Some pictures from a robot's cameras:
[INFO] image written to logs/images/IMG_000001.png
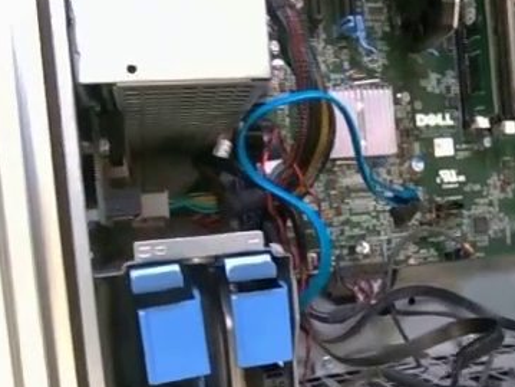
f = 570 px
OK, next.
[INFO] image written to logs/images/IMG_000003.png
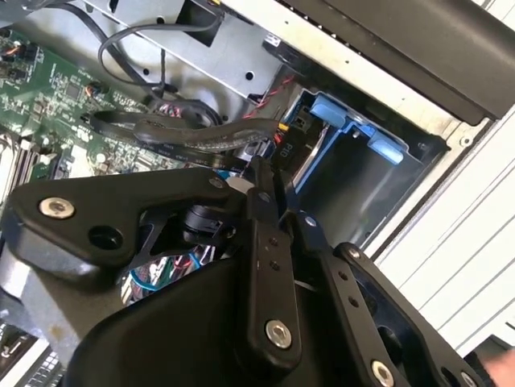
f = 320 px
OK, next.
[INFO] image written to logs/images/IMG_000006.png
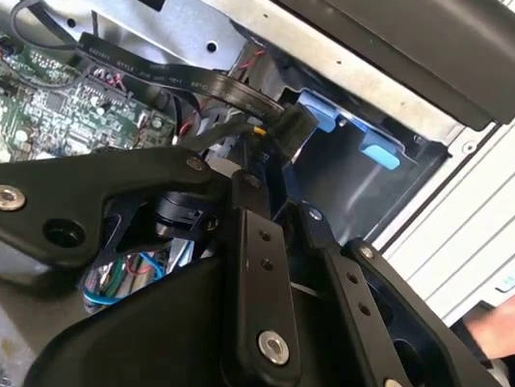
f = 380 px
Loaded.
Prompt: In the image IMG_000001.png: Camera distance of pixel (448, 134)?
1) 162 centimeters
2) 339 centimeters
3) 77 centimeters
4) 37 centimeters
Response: 4

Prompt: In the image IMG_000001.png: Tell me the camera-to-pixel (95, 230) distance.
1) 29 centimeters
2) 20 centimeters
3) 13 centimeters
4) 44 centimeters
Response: 2

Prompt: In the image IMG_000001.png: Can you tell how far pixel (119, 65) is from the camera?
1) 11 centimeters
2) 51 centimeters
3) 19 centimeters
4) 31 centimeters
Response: 3

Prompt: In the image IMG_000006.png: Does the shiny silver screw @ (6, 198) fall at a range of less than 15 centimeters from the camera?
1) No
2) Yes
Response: 2

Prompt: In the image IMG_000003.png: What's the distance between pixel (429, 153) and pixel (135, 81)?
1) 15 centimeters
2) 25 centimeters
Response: 2

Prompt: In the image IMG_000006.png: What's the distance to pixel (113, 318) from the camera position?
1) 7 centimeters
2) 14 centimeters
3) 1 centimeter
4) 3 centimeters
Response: 1

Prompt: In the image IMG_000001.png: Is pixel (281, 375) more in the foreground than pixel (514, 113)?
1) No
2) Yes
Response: 2

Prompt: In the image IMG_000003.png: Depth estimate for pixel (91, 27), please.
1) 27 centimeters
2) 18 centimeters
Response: 1

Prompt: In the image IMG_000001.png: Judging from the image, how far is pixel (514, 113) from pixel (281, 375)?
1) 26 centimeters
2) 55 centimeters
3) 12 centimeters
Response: 1

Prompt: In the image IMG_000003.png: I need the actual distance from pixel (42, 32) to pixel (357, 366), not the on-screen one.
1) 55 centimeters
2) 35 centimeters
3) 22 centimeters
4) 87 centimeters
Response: 2

